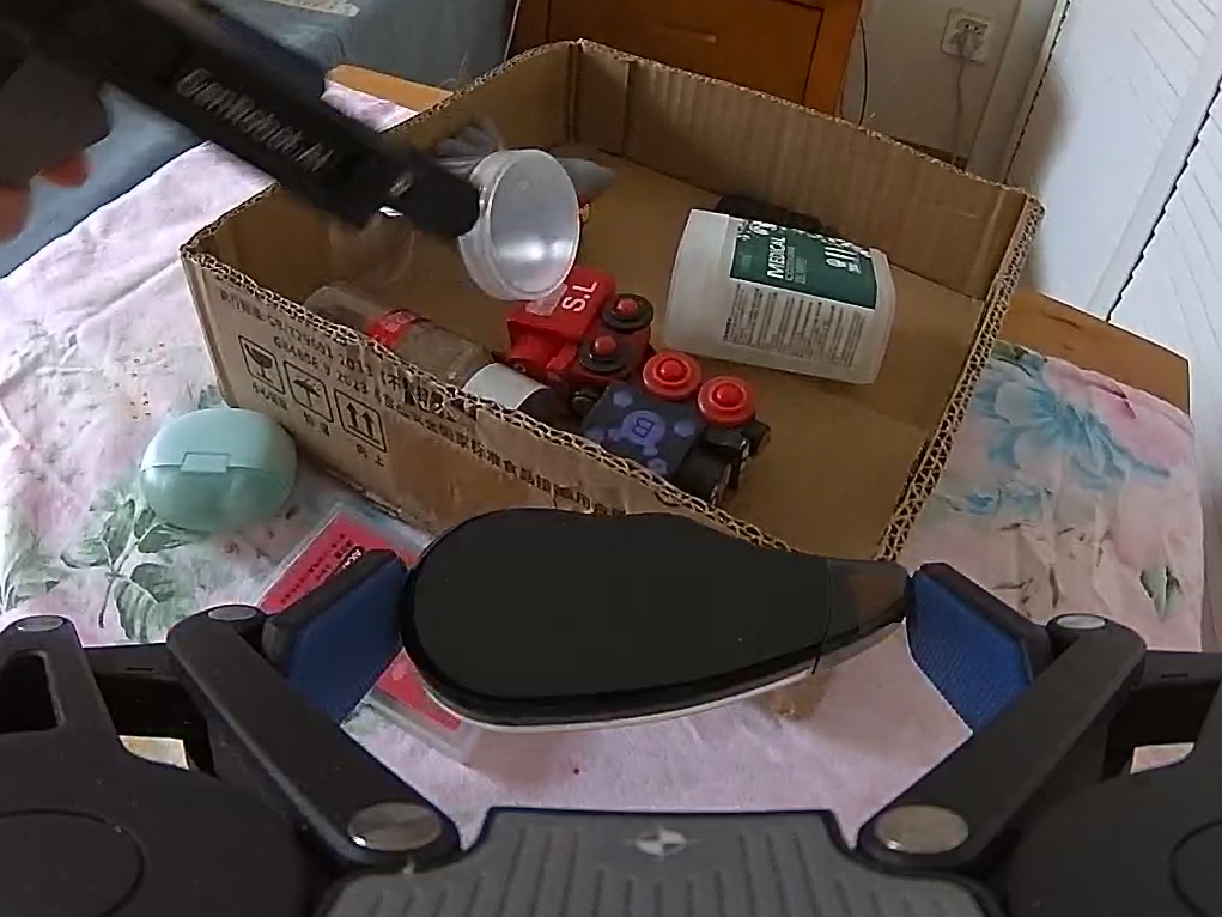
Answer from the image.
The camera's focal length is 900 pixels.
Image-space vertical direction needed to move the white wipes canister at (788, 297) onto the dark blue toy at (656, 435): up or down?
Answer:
down
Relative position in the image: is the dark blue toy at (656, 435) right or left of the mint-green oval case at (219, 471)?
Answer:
right
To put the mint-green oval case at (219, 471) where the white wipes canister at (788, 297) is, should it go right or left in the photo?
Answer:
right
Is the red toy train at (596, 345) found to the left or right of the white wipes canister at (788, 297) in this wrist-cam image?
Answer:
left
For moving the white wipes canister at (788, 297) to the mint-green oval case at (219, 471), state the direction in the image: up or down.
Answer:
down
